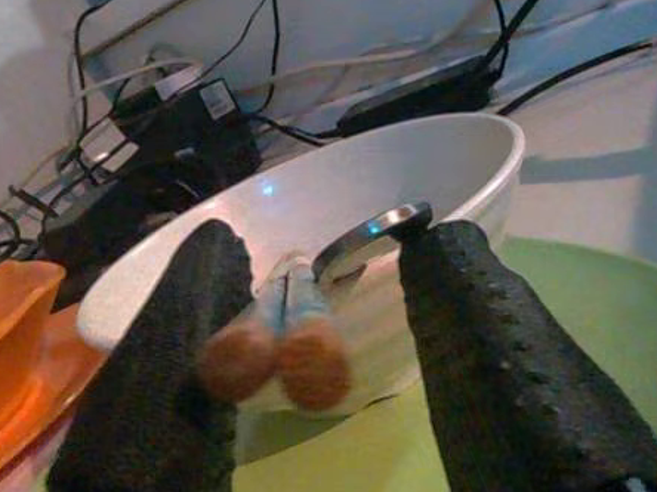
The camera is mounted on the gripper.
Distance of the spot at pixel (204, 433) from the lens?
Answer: 6.4 centimetres
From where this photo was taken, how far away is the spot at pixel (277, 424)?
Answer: 20.2 centimetres
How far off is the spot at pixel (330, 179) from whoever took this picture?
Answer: 27.3 centimetres
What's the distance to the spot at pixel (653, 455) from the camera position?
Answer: 5.9 centimetres
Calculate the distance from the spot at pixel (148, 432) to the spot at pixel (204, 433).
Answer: 0.7 centimetres
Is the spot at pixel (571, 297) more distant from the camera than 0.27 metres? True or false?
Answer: False
